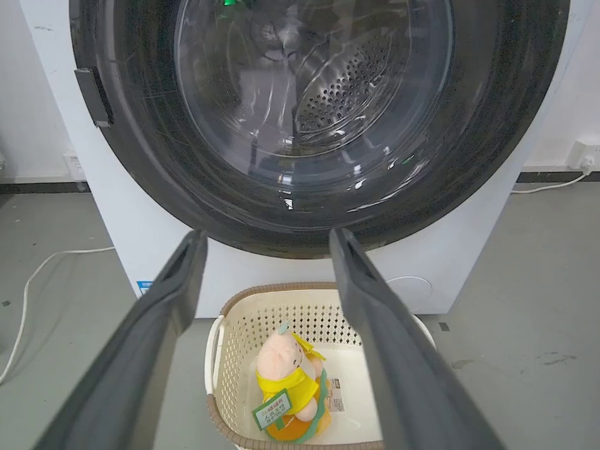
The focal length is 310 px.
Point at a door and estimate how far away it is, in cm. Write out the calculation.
Position in the image: (159, 165)
Edge pixels: (100, 129), (531, 129)
Apparent size = 531 - 100 = 431 px
Physical size ≈ 47.9 cm
Depth = focal length × physical size / apparent size = 310 × 47.9 / 431 = 34.5 cm
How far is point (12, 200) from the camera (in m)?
1.103
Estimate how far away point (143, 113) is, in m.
0.351
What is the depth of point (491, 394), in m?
0.512
